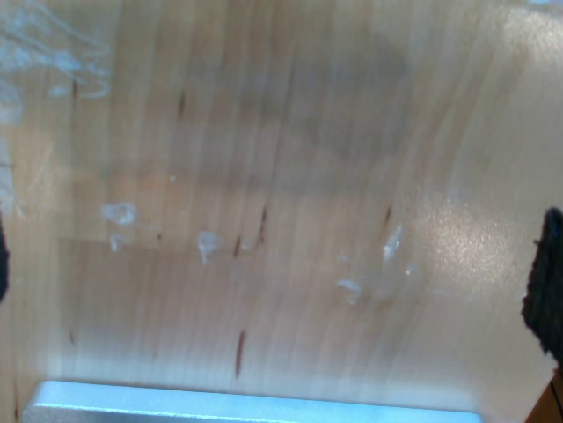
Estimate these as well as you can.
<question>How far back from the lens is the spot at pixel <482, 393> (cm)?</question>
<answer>Depth: 18.5cm.</answer>
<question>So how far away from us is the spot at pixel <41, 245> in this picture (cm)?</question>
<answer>14.7cm.</answer>
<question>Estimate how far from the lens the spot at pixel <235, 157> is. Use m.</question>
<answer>It's about 0.134m away.</answer>
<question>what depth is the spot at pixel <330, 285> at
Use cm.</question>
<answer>Estimated at 15.7cm.</answer>
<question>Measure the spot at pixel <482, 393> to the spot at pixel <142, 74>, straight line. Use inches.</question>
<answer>Around 5.9in, point to point.</answer>
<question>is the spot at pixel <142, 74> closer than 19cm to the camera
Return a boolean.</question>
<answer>true</answer>
